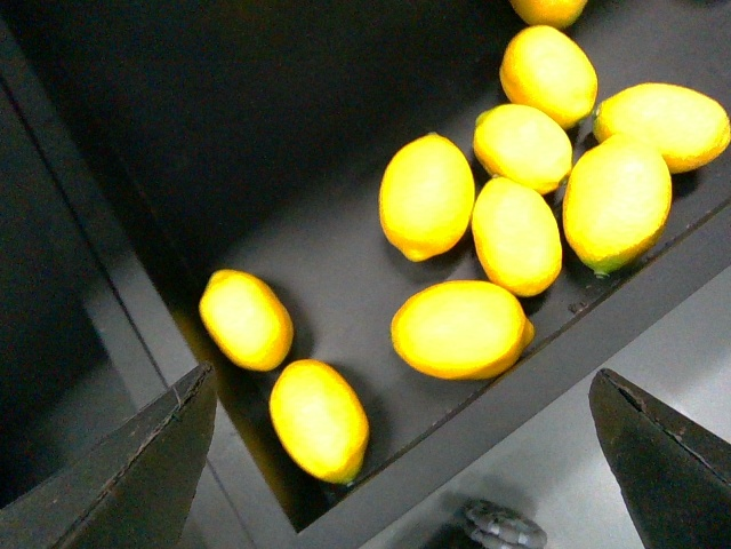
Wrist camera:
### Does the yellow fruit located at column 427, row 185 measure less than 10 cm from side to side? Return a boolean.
true

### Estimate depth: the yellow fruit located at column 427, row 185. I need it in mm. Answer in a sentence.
The z-distance from the camera to the yellow fruit located at column 427, row 185 is 296 mm.

